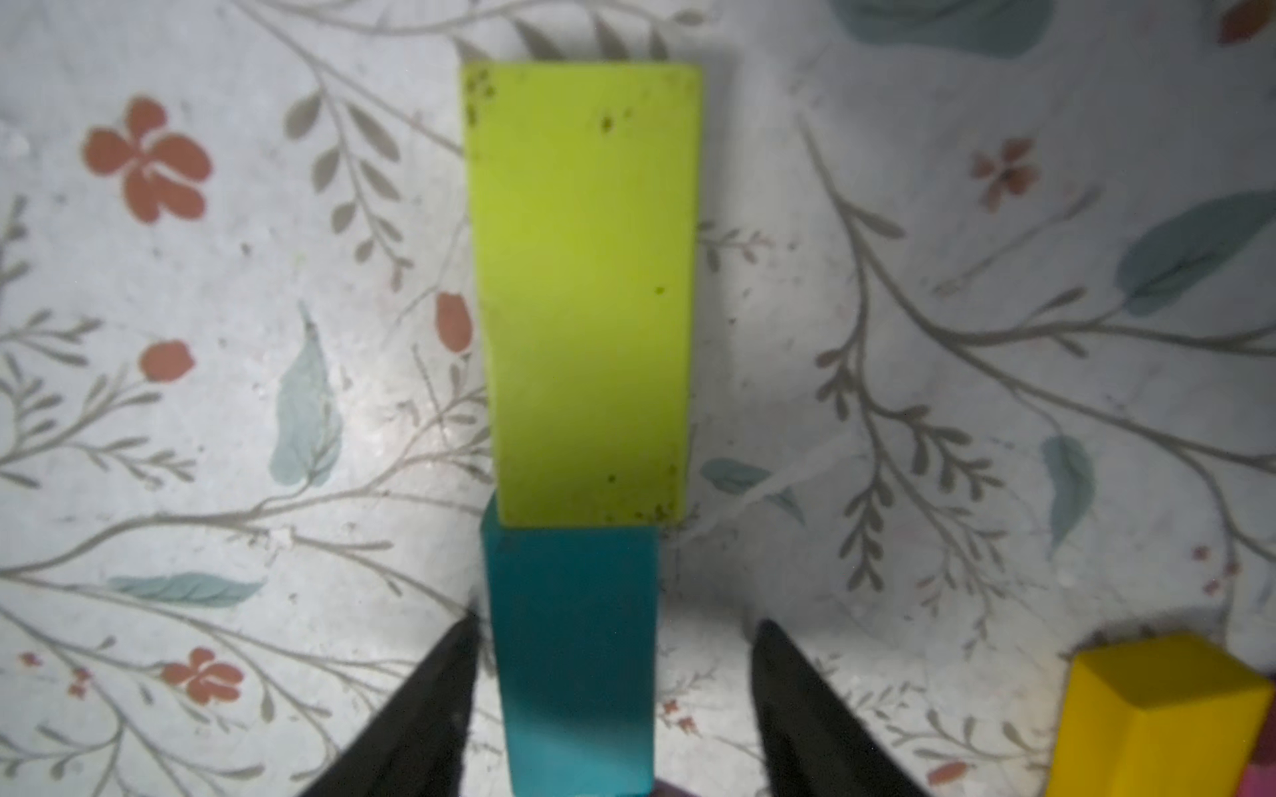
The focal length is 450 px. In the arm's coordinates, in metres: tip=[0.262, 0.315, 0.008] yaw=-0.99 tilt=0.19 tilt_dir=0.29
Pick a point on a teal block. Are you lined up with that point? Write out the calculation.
Teal block: pixel (573, 656)
Spot straight below the gripper: (621, 645)
Offset right in the picture ~ -0.010 m
Offset up in the picture ~ 0.011 m (measured parallel to the ground, though from here the point appears below the landing spot)
Picture right, in the arm's axes = (cos(yaw), sin(yaw)) = (cos(-0.99), sin(-0.99)) = (0.549, -0.836)
Picture up, in the arm's axes = (-sin(yaw), cos(yaw)) = (0.836, 0.549)
Move = offset right * picture right + offset up * picture up = -0.010 * (0.549, -0.836) + 0.011 * (0.836, 0.549) = (0.004, 0.014) m
Target = tip + move = (0.262, 0.315) + (0.004, 0.014) = (0.266, 0.329) m
Distance to move = sqrt(0.004**2 + 0.014**2) = 0.015 m
Lined up (within 0.02 m)? 0.015 < 0.02, so yes
